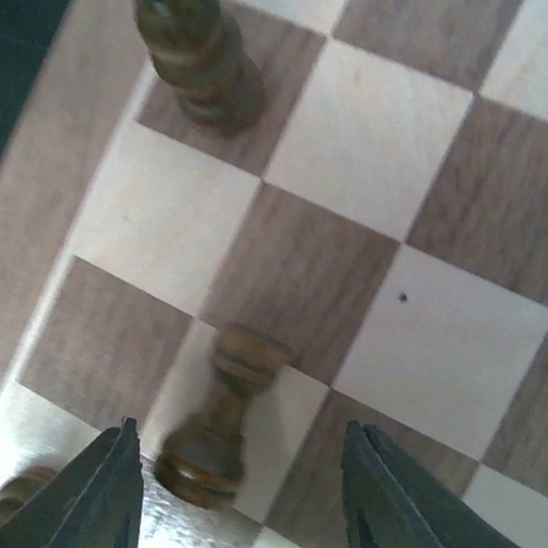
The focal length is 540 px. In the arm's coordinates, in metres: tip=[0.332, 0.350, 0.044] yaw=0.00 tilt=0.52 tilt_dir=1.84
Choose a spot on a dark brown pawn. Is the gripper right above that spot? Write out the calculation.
Dark brown pawn: at (193, 39)
Where the gripper would land: (244, 447)
Offset right in the image ≈ -0.002 m
Offset up in the image ≈ 0.063 m
Image right, in the arm's axes = (cos(yaw), sin(yaw)) = (cos(0.00), sin(0.00)) = (1.000, 0.000)
Image up, in the arm's axes = (-sin(yaw), cos(yaw)) = (0.000, 1.000)
Move = offset right × image right + offset up × image up = -0.002 × (1.000, 0.000) + 0.063 × (0.000, 1.000) = (-0.002, 0.063) m
Target = tip + move = (0.332, 0.350) + (-0.002, 0.063) = (0.330, 0.413) m
Distance to move = √((-0.002)² + 0.063²) = 0.063 m
Lined up (within 0.02 m)? 0.063 ≥ 0.02, so no
